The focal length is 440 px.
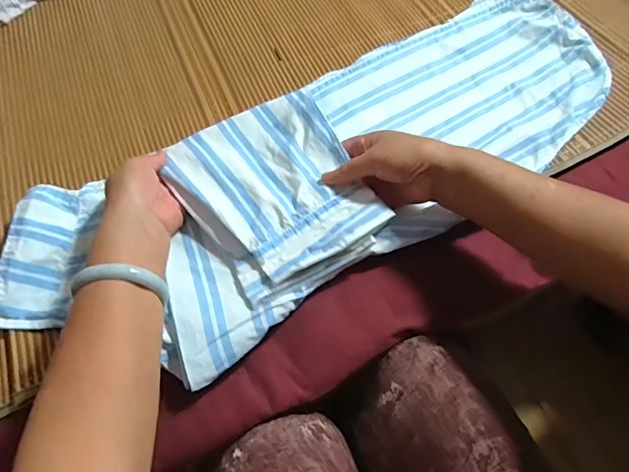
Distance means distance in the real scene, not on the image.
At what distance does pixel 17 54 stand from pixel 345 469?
0.676 meters

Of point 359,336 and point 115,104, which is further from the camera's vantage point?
point 115,104

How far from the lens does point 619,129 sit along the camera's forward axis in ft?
1.695

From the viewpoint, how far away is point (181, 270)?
0.445m

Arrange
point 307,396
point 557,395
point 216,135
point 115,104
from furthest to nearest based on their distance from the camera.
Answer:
point 557,395
point 115,104
point 216,135
point 307,396

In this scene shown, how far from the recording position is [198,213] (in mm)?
454

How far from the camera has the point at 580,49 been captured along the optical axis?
1.832 feet

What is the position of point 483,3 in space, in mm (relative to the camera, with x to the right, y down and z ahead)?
(248, -341, 617)

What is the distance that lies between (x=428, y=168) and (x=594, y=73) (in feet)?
1.034

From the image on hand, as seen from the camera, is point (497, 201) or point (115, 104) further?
point (115, 104)

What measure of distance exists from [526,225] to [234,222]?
0.892 feet

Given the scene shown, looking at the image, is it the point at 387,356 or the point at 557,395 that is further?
the point at 557,395

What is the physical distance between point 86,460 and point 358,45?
570 millimetres

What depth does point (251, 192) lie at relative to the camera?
1.487ft

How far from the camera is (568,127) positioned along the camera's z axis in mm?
509

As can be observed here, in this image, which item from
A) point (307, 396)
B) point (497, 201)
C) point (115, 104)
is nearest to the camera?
point (497, 201)

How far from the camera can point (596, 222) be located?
1.162 ft

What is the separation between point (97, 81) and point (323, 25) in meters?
0.330

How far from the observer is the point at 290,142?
47.9cm

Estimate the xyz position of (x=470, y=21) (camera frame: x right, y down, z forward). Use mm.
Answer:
(221, -306, 601)

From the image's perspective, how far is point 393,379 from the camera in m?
0.447

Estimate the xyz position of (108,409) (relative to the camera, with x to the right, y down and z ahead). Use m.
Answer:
(-0.138, 0.116, 0.305)

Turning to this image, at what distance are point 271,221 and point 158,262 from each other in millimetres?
113
